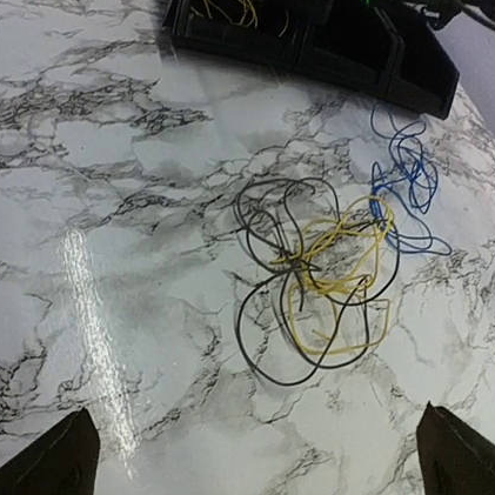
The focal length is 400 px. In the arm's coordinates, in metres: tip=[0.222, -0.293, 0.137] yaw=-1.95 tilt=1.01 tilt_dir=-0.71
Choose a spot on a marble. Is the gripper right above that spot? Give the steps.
Marble: at (62, 159)
Spot straight below the gripper: (154, 430)
Error right in the picture ≈ -0.078 m
Error up in the picture ≈ 0.161 m
Picture right, in the arm's axes = (cos(yaw), sin(yaw)) = (cos(-1.95), sin(-1.95)) = (-0.370, -0.929)
Picture up, in the arm's axes = (-sin(yaw), cos(yaw)) = (0.929, -0.370)
Move = error right × picture right + error up × picture up = -0.078 × (-0.370, -0.929) + 0.161 × (0.929, -0.370) = (0.178, 0.013) m
New position = tip + move = (0.222, -0.293) + (0.178, 0.013) = (0.400, -0.280) m
Length of the move = √(0.178² + 0.013²) = 0.178 m
Lined up (within 0.02 m)? 0.178 ≥ 0.02, so no
